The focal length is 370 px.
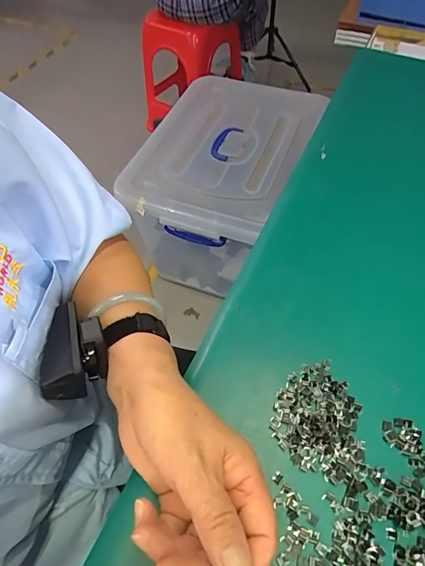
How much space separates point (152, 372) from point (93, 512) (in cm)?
22.2

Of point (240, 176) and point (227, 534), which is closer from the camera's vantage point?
point (227, 534)

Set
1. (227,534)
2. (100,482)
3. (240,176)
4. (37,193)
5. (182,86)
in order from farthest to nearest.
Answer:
(182,86) > (240,176) > (100,482) > (37,193) > (227,534)

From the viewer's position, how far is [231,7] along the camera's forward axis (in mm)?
1286

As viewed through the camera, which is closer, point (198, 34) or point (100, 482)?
point (100, 482)

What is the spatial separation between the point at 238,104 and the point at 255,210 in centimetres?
45.3

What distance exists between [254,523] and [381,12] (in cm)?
83.7

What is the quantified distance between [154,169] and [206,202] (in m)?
0.19

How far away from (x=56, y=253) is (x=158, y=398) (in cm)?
13.9

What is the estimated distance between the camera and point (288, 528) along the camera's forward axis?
253 mm

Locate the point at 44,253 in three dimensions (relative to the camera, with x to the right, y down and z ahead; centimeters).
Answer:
(-12.5, -2.2, 27.6)

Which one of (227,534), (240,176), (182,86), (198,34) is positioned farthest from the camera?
(182,86)

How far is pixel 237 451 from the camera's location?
0.697 ft

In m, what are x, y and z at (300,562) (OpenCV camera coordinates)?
(0.058, 0.183, 0.243)

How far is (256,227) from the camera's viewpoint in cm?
88.1

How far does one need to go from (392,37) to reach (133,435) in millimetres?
723

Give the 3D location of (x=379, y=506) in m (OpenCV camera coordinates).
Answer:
(0.116, 0.156, 0.258)

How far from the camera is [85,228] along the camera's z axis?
0.32 m

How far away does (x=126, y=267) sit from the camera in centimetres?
33.4

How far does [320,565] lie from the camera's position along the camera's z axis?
241 millimetres

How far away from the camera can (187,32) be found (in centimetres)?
133.6

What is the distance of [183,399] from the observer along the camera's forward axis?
0.735 feet

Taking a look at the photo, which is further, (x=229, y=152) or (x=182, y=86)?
(x=182, y=86)
